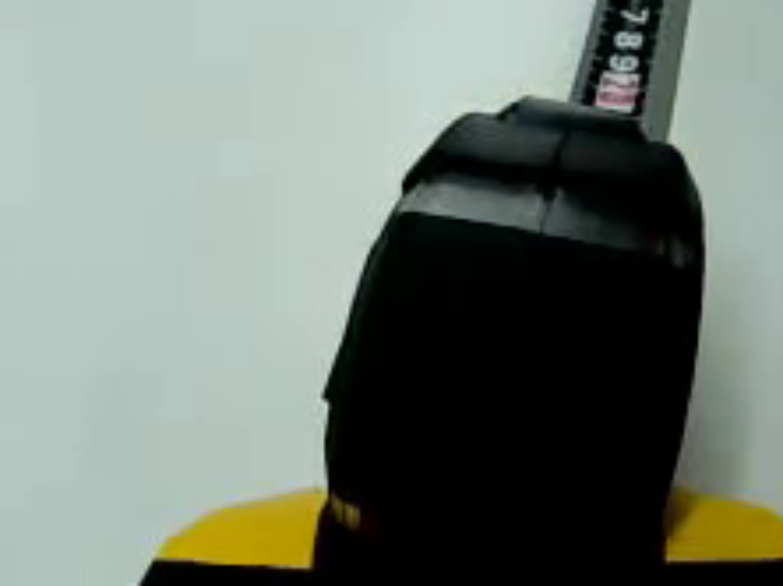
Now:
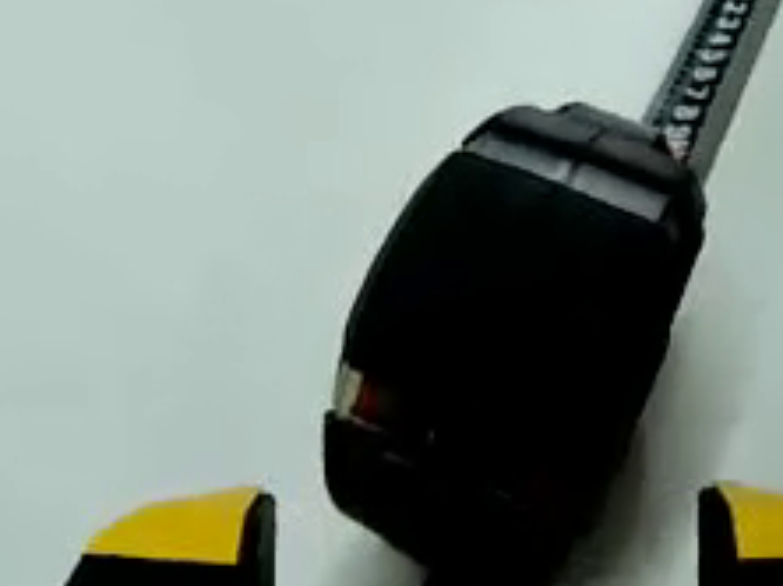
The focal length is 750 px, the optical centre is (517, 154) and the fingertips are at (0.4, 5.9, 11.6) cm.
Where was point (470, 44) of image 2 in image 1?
[386, 20]
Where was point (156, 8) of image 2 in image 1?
[52, 51]
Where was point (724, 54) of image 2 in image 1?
out of view
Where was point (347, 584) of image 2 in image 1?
out of view
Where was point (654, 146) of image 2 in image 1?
[624, 135]
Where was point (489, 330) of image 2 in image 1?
[489, 417]
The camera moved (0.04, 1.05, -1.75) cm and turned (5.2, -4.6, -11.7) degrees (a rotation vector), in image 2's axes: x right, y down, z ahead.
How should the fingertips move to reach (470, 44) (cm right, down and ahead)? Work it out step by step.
In image 1: (386, 20)
Lens distortion: too large to triangulate
Estimated depth ≈ 25.3 cm
Right of the camera = (x − centre x) × depth / focal length = (470 − 517) × 25.3 / 750 = -1.6 cm
Down from the camera = (y − centre y) × depth / focal length = (44 − 154) × 25.3 / 750 = -3.7 cm
Offset = (right, down, depth) − fingertips = (-1.6, -3.7, 25.3) − (0.4, 5.9, 11.6) = (-2.0, -9.6, 13.7) cm
If I closed now, would that point be between the fingertips? no
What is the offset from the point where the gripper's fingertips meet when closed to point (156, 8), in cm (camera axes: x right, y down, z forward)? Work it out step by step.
In image 1: (52, 51)
Lens distortion: too large to triangulate
Estimated depth ≈ 26.4 cm
Right of the camera ≈ -14.0 cm
Down from the camera ≈ -5.7 cm
Offset = (right, down, depth) − fingertips = (-14.0, -5.7, 26.4) − (0.4, 5.9, 11.6) = (-14.4, -11.6, 14.8) cm
If I closed now, would that point be between the fingertips? no
